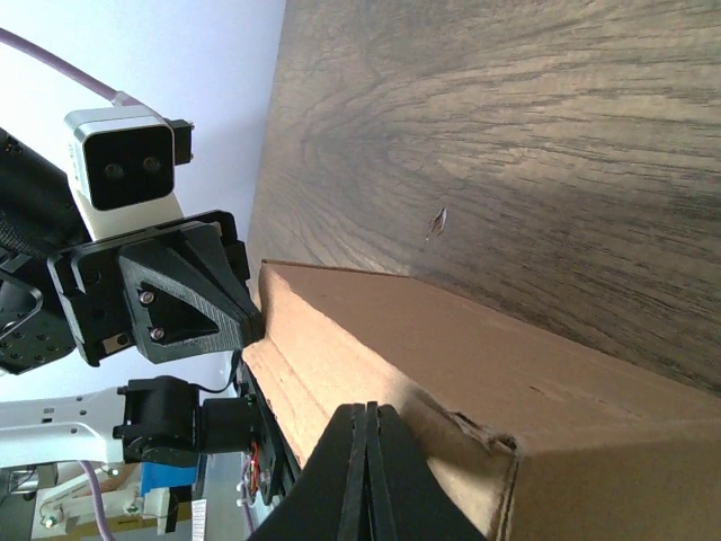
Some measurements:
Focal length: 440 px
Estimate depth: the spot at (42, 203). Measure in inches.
Around 10.0 in.
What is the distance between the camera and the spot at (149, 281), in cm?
Roughly 21.2 cm.
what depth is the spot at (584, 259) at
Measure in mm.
It's about 160 mm away.
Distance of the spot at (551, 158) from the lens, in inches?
About 7.0 in from the camera.
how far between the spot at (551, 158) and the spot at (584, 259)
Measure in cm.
Straight line: 4.5 cm.
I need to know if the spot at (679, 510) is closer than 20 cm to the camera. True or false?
true
